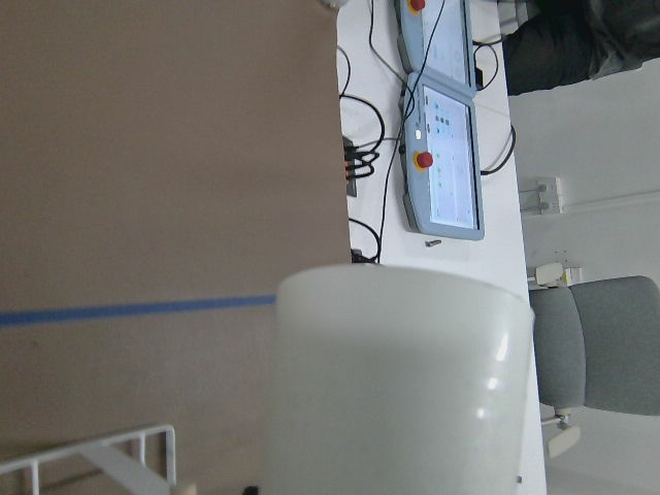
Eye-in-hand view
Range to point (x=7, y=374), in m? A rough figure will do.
approximately 0.34 m

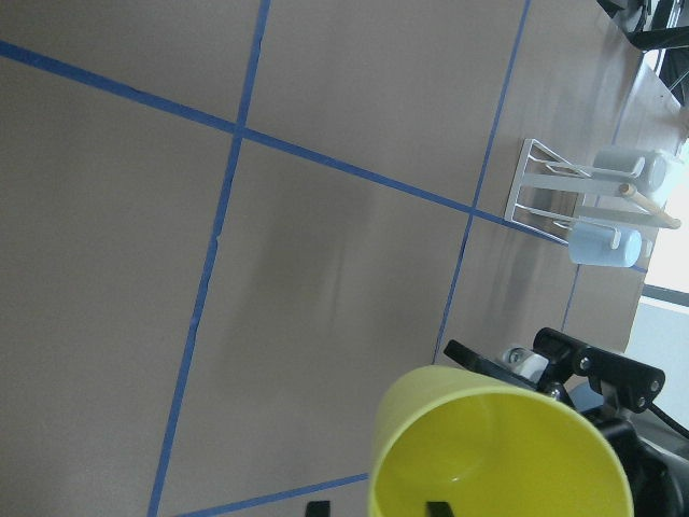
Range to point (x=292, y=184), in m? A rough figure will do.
approximately 0.52 m

